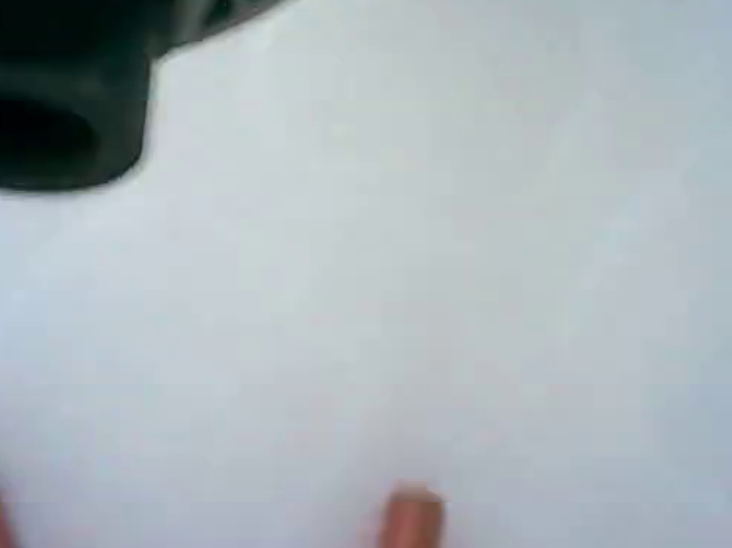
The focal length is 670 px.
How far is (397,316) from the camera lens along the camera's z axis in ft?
0.86

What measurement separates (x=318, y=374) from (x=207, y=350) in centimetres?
4.4

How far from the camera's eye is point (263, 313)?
10.11 inches

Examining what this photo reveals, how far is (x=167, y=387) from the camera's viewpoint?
26.1 centimetres

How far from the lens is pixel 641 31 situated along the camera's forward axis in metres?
0.24

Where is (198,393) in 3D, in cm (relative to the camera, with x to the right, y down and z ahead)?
(-6.5, 4.7, 26.3)

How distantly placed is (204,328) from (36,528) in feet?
0.36

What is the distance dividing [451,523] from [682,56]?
200 mm

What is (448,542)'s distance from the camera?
0.29 metres

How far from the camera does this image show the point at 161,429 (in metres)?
0.27

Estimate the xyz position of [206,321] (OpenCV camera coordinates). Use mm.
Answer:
(-61, 18, 256)

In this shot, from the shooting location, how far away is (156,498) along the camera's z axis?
0.898 ft

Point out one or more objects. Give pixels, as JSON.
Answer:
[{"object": "black sleeve", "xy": [9, 79]}]

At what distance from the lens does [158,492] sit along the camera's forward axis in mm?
273
